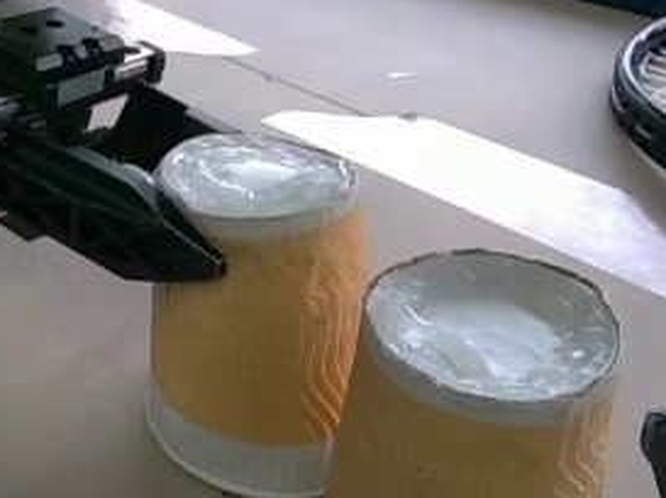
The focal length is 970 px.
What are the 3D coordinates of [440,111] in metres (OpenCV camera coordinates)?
(0.051, -0.066, 0.485)

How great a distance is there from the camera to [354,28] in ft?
1.89

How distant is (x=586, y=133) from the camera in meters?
0.47

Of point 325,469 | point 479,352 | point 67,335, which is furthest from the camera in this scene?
point 67,335

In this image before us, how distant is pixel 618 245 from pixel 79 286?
0.676 feet

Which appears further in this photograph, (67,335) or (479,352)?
(67,335)

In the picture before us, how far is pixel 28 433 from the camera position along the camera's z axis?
0.937 feet

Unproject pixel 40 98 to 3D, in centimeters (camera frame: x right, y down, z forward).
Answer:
(-8.4, -4.3, 27.5)

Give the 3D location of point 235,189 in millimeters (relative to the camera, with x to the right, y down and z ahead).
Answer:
(-26, -15, 255)

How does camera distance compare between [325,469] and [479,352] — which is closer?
[479,352]

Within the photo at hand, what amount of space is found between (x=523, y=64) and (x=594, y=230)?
6.61 inches

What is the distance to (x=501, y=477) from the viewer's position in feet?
0.67

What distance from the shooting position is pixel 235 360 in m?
0.26

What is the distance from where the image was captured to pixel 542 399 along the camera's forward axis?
198 millimetres

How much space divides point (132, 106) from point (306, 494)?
137mm

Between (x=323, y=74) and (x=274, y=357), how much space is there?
287 mm

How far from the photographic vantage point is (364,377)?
0.22 metres

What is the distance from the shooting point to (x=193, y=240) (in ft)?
0.81

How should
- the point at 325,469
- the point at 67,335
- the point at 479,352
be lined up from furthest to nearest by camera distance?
the point at 67,335
the point at 325,469
the point at 479,352

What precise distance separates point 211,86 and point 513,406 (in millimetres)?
342

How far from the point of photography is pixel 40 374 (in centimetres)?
31.0

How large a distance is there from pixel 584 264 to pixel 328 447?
144mm
